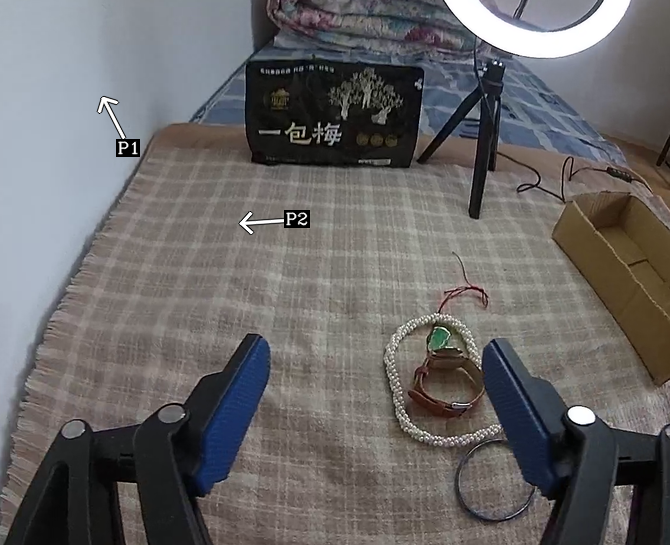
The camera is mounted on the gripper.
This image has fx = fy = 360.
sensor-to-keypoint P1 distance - 36.1 cm.
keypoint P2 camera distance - 40.5 cm.
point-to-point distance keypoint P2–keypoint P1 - 25.9 cm.
